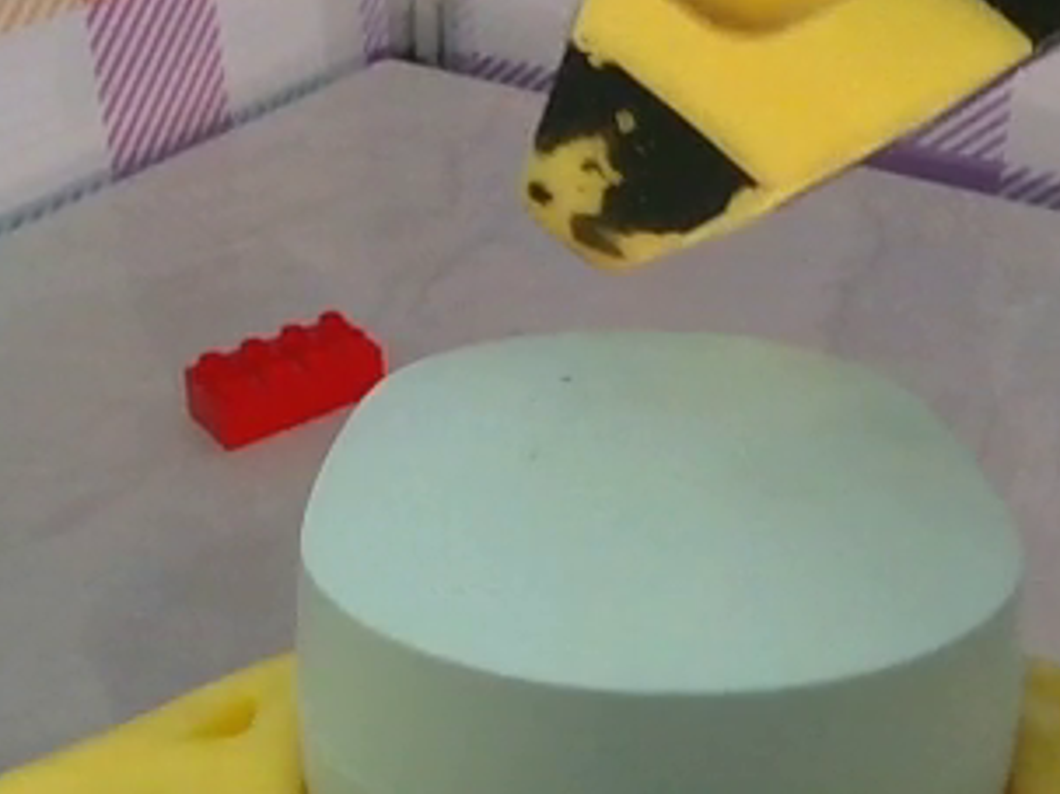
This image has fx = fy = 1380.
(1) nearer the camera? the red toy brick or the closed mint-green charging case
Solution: closed mint-green charging case
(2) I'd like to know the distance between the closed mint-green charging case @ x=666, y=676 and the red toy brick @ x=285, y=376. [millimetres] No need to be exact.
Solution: 447
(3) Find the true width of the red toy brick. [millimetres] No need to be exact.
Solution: 35
